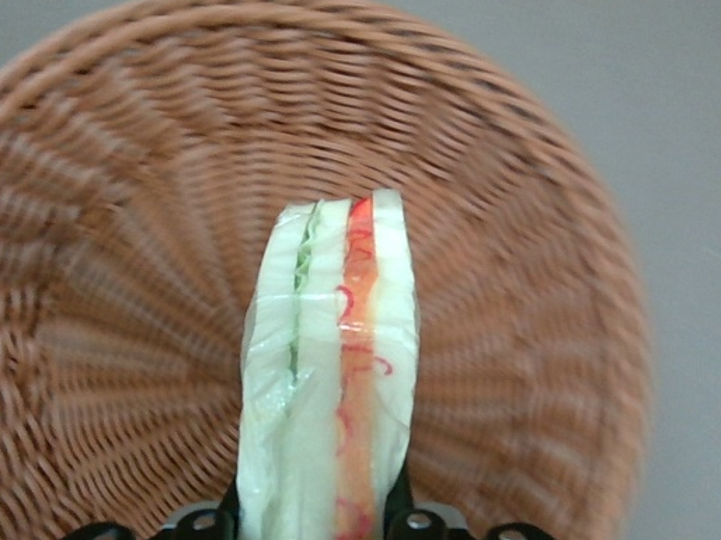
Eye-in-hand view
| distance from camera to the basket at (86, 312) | 24.2 centimeters. |
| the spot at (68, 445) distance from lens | 24.0 centimeters. |
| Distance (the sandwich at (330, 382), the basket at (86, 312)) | 15.7 centimeters. |
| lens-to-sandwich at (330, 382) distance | 13.5 centimeters. |
